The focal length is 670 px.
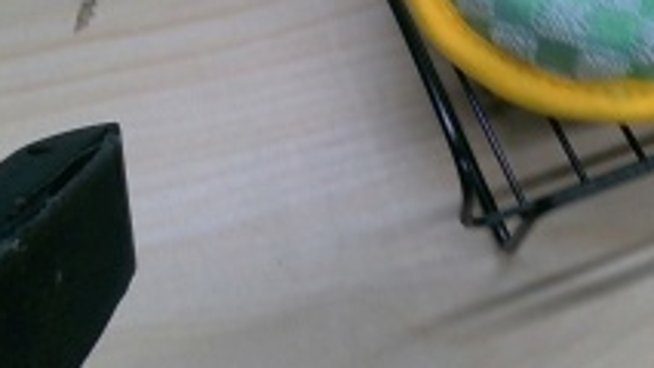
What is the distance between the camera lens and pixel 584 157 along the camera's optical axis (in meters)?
0.208

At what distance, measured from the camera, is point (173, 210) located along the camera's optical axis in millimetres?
212

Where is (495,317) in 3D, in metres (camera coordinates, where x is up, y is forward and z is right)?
(-0.038, 0.193, 0.049)

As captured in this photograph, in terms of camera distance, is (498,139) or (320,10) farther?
(320,10)

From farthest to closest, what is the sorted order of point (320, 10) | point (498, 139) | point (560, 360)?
point (320, 10) → point (498, 139) → point (560, 360)

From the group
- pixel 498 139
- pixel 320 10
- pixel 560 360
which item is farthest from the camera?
pixel 320 10

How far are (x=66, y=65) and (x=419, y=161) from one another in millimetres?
124

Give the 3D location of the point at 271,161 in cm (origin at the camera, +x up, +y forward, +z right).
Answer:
(0.8, 21.5, -1.7)

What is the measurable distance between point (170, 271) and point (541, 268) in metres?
0.110

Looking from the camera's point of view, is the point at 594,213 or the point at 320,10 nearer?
the point at 594,213

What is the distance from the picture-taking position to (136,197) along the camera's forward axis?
8.44 inches

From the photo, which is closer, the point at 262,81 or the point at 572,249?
the point at 572,249

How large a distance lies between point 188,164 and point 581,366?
0.132 m

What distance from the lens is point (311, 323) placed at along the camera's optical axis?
0.647ft

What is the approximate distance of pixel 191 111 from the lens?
224 mm

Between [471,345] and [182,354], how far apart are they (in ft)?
0.266

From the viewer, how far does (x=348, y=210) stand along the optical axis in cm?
20.8

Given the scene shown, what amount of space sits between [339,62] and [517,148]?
0.219 ft

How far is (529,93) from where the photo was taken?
0.168 metres

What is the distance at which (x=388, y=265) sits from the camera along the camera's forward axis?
20.1cm

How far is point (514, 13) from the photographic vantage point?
0.522ft

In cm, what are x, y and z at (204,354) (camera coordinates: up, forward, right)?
(-4.7, 19.6, -3.4)

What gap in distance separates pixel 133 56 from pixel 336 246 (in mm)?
97
